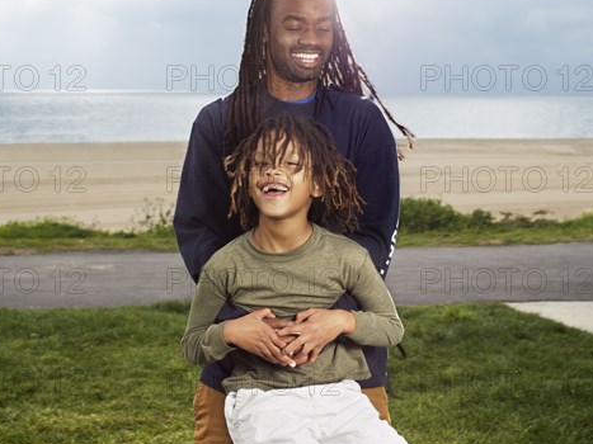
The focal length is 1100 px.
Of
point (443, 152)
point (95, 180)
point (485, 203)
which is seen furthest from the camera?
point (443, 152)

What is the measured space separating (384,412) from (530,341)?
18.6ft

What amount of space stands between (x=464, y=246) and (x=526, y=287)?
2405mm

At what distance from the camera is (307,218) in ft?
9.75

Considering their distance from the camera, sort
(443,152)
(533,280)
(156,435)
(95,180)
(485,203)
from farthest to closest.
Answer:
(443,152) > (95,180) > (485,203) > (533,280) > (156,435)

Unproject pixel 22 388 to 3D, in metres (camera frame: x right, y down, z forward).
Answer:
(-1.81, 1.10, 7.30)

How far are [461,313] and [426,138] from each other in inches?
1597

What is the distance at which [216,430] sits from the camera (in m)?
3.11

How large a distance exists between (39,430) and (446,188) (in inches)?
744

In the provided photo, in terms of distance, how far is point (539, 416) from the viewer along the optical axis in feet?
21.6

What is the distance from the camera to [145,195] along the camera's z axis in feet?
74.7

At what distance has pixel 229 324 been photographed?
9.01ft

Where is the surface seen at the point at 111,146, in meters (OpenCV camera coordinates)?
(-6.96, -2.84, 41.43)

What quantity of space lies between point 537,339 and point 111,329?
132 inches

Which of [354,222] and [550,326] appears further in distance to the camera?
[550,326]

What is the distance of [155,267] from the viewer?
39.2 feet

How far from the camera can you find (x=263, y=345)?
8.80 ft

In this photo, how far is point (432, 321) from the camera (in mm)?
9061

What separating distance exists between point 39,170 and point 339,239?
28413mm

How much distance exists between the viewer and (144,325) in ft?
29.4

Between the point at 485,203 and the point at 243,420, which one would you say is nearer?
the point at 243,420

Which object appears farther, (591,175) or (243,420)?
(591,175)

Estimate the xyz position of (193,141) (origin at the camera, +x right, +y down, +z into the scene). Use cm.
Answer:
(-30, -23, 318)
